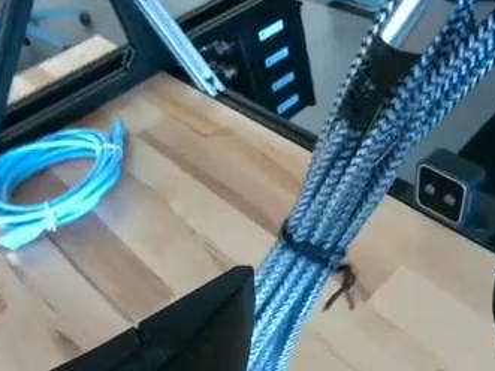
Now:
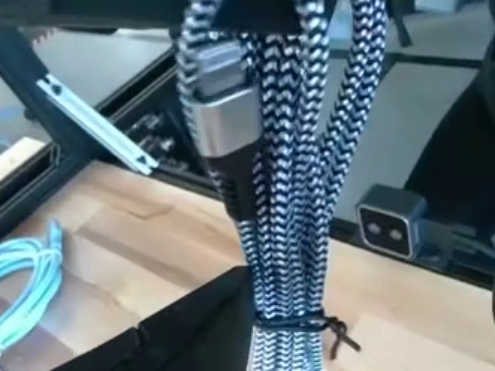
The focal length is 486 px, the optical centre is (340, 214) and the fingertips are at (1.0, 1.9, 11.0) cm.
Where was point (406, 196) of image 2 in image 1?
[468, 166]
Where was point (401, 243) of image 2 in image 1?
[452, 208]
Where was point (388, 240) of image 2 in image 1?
[440, 203]
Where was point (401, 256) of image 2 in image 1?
[448, 221]
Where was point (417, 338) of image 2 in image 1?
[449, 299]
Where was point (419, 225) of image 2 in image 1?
[474, 195]
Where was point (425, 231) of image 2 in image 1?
[478, 202]
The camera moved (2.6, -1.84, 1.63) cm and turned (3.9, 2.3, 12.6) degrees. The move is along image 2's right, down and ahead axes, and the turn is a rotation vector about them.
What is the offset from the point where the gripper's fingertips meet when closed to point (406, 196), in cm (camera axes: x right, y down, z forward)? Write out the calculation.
In image 1: (468, 166)
Lens distortion: small
Corrected for the turn = (468, 166) rotated by (-3.9, -2.3, -12.6) degrees = (437, 175)
Disparity in x = 437 - 406 = 31 px
Pixels from centre = 437 - 340 = 97 px
Depth = (focal length · move right - pixels from centre · move ahead) / disparity = (486 · 2.6 - 97 · 1.63) / 31 = (1263.6 - 158.11) / 31 = 1105.49 / 31 = 35.7 cm
Right of the camera = (x - centre x) · depth / focal length = (406 - 340) · 35.7 / 486 = 4.8 cm
Down from the camera = (y - centre y) · depth / focal length = (196 - 214) · 35.7 / 486 = -1.3 cm
Offset = (right, down, depth) - fingertips = (4.8, -1.3, 35.7) - (1.0, 1.9, 11.0) = (3.8, -3.2, 24.7) cm
Between the fingers? no
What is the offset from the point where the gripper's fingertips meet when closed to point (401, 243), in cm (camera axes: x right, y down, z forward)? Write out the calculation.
In image 1: (452, 208)
Lens distortion: small
Corrected for the turn = (452, 208) rotated by (-3.9, -2.3, -12.6) degrees = (431, 219)
Disparity in x = 431 - 401 = 30 px
Pixels from centre = 431 - 340 = 91 px
Depth = (focal length · move right - pixels from centre · move ahead) / disparity = (486 · 2.6 - 91 · 1.63) / 30 = (1263.6 - 148.33) / 30 = 1115.27 / 30 = 37.2 cm
Right of the camera = (x - centre x) · depth / focal length = (401 - 340) · 37.2 / 486 = 4.7 cm
Down from the camera = (y - centre y) · depth / focal length = (243 - 214) · 37.2 / 486 = 2.2 cm
Offset = (right, down, depth) - fingertips = (4.7, 2.2, 37.2) - (1.0, 1.9, 11.0) = (3.7, 0.3, 26.2) cm
Between the fingers? no
